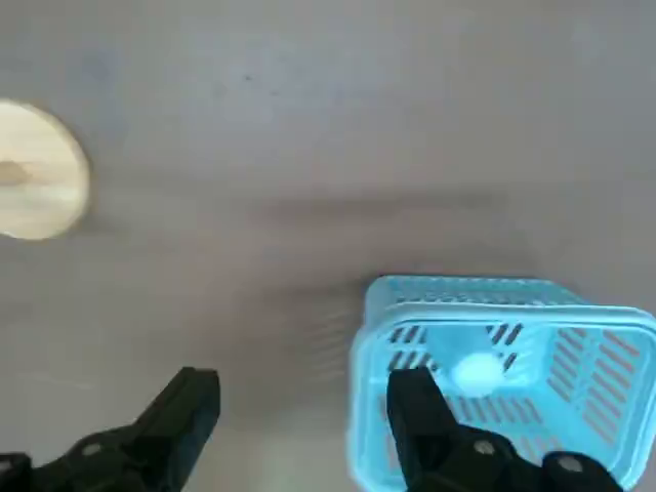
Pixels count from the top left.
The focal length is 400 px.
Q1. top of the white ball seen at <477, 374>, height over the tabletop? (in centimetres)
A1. 9.2

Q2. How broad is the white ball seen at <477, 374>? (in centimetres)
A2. 5.1

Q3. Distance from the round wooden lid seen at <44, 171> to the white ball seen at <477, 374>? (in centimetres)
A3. 51.1

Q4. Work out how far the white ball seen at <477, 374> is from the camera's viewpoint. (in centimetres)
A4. 41.1

